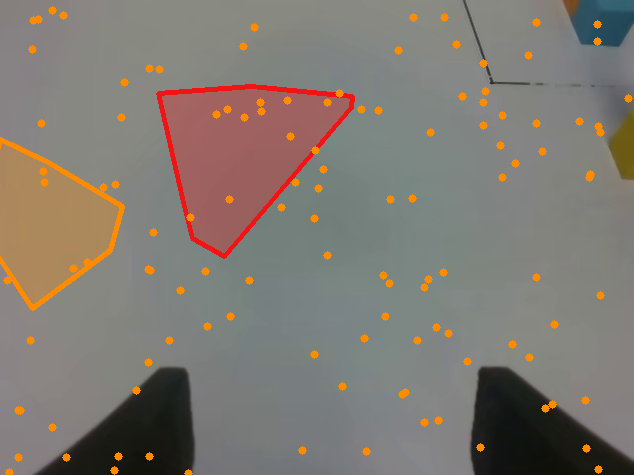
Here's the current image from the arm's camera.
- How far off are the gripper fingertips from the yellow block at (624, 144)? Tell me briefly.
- Around 0.433 m, I'd say.
